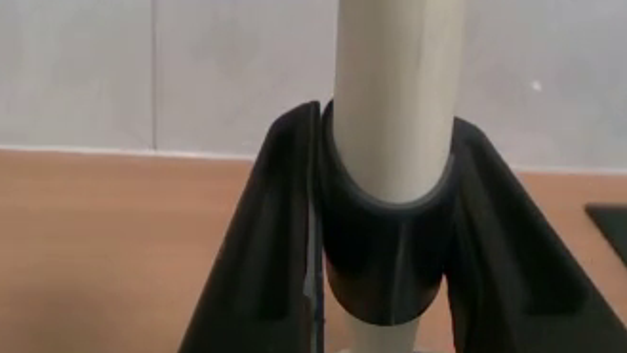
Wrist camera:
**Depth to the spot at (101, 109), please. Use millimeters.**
686 millimeters

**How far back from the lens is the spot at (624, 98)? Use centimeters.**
78.3 centimeters

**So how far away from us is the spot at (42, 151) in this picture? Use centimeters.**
66.6 centimeters

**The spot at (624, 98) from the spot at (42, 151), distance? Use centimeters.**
70.3 centimeters

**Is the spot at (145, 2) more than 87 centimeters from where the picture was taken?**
No

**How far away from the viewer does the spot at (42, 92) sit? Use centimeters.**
66.3 centimeters

